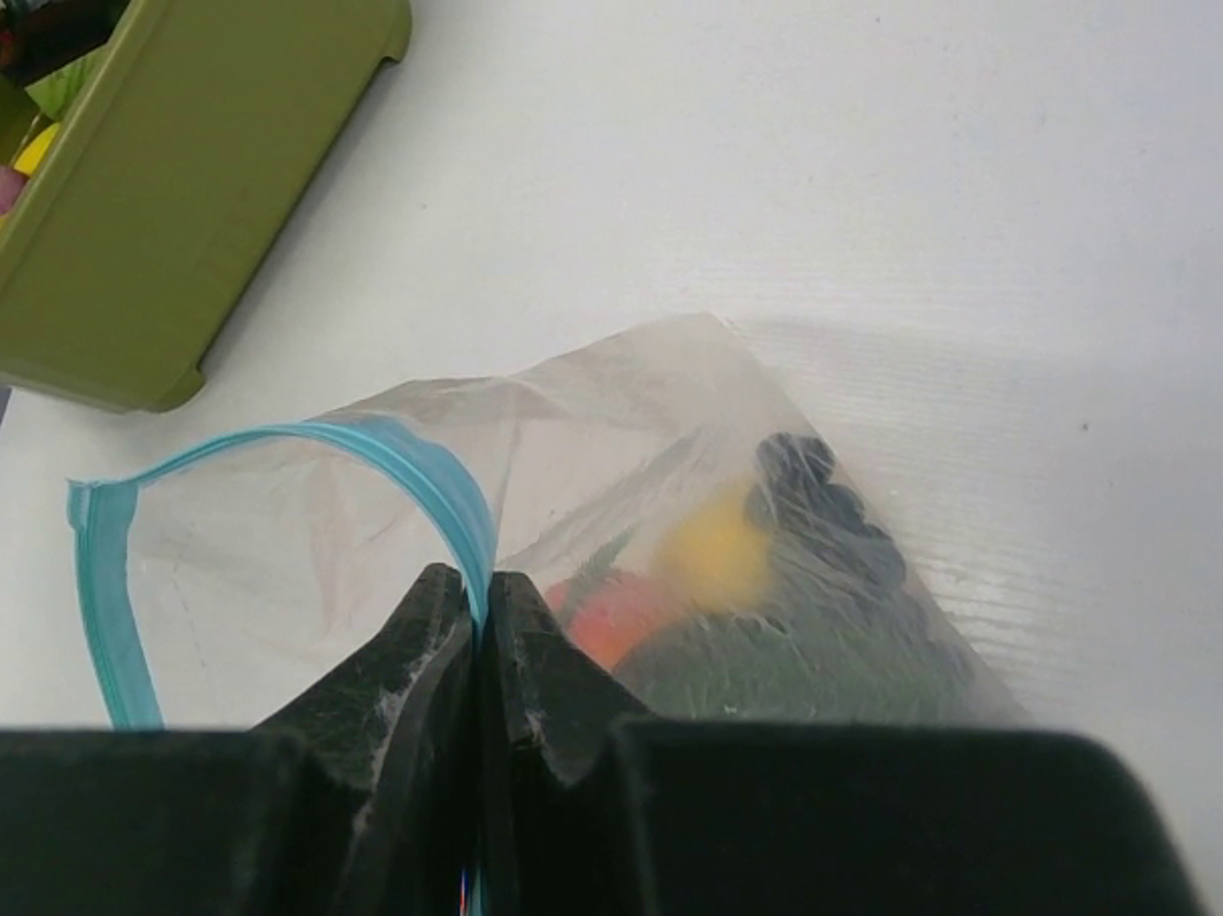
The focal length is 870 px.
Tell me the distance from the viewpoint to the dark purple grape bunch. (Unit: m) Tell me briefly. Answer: I'd estimate 0.360 m.
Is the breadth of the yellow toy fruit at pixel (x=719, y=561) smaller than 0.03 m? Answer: no
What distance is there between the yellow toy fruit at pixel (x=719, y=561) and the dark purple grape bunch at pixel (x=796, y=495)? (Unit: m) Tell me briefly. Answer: Somewhere around 0.042 m.
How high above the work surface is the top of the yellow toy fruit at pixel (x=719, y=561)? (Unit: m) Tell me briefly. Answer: Its top is 0.022 m up.
